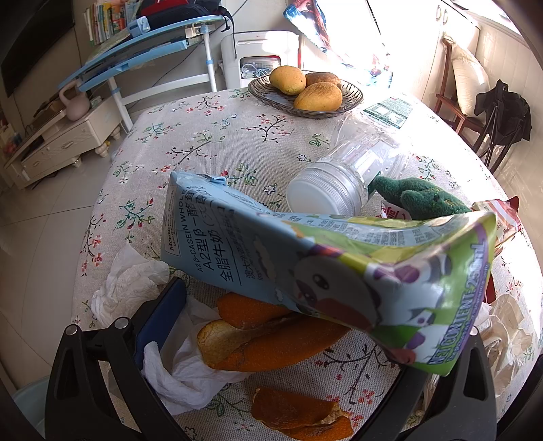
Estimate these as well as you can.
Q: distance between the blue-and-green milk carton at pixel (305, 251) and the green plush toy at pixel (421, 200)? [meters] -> 0.074
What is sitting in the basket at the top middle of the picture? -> Some yellow fruit that look like mangoes are sitting in it.
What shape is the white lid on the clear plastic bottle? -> The lid is round, like a short cylinder.
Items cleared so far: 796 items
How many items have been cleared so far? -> So far, 796 items have been cleared.
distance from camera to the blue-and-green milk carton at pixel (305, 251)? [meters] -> 0.046
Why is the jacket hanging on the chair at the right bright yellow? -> It isn't yellow; it's black.
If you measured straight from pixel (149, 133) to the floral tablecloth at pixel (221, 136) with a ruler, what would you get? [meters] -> 0.099
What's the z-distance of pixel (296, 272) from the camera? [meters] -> 0.051
